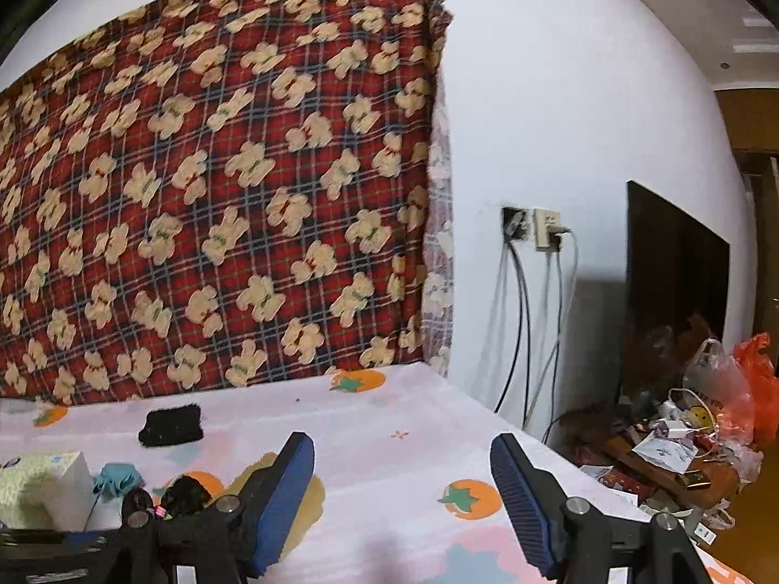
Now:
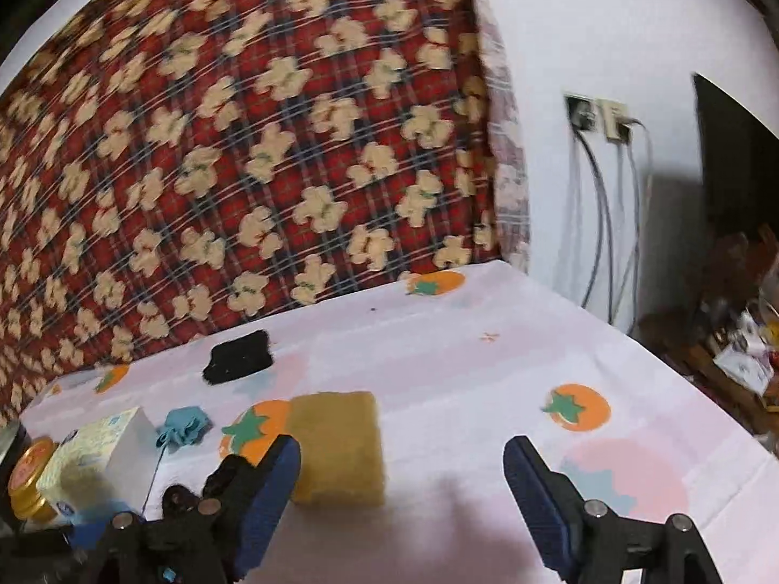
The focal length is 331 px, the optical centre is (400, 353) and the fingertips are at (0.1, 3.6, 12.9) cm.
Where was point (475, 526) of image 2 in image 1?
out of view
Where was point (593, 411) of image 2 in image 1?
[486, 502]
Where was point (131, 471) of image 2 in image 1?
[68, 511]
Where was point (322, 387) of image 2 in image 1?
[245, 466]
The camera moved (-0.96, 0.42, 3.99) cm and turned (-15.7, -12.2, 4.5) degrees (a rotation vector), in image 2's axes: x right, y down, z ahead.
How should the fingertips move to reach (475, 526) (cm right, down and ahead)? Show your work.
In image 1: out of view, so can't triangulate
Depth by eye ≈ 15.8 cm
Right of the camera ≈ 4.1 cm
Down from the camera ≈ 9.4 cm
Offset = (right, down, depth) - fingertips = (4.1, 9.4, 15.8) - (0.1, 3.6, 12.9) = (4.0, 5.8, 2.9) cm
Between the fingers? no
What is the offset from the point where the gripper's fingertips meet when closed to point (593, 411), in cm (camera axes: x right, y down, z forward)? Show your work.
In image 1: (486, 502)
Lens distortion: too large to triangulate
Depth by eye ≈ 21.0 cm
Right of the camera ≈ 14.1 cm
Down from the camera ≈ 4.3 cm
Offset = (right, down, depth) - fingertips = (14.1, 4.3, 21.0) - (0.1, 3.6, 12.9) = (14.0, 0.7, 8.1) cm
Between the fingers? no
